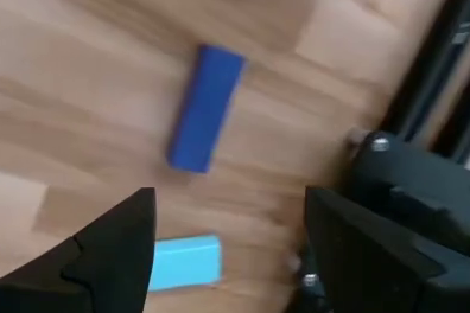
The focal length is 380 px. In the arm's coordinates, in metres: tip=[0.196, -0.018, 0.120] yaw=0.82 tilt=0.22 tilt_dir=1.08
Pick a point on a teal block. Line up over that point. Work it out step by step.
Teal block: at (185, 261)
Where the gripper would land: (168, 100)
Offset right in the image ≈ 0.008 m
Offset up in the image ≈ -0.109 m
Image right, in the arm's axes = (cos(yaw), sin(yaw)) = (cos(0.82), sin(0.82)) = (0.682, 0.731)
Image up, in the arm's axes = (-sin(yaw), cos(yaw)) = (-0.731, 0.682)
Move = offset right * image right + offset up * image up = 0.008 * (0.682, 0.731) + (-0.109) * (-0.731, 0.682) = (0.085, -0.068) m
Goal = tip + move = (0.196, -0.018) + (0.085, -0.068) = (0.281, -0.086) m
Distance to move = sqrt(0.085^2 + (-0.068)^2) = 0.109 m
Lined up to begin with (within 0.02 m)? 0.109 >= 0.02, so no
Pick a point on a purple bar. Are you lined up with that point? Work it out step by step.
Purple bar: at (205, 108)
Where the gripper would land: (168, 100)
Offset right in the image ≈ 0.020 m
Offset up in the image ≈ -0.003 m
Image right, in the arm's axes = (cos(yaw), sin(yaw)) = (cos(0.82), sin(0.82)) = (0.682, 0.731)
Image up, in the arm's axes = (-sin(yaw), cos(yaw)) = (-0.731, 0.682)
Move = offset right * image right + offset up * image up = 0.020 * (0.682, 0.731) + (-0.003) * (-0.731, 0.682) = (0.016, 0.013) m
Goal = tip + move = (0.196, -0.018) + (0.016, 0.013) = (0.212, -0.005) m
Distance to move = sqrt(0.016^2 + 0.013^2) = 0.021 m
Lined up (within 0.02 m)? 0.021 >= 0.02, so no
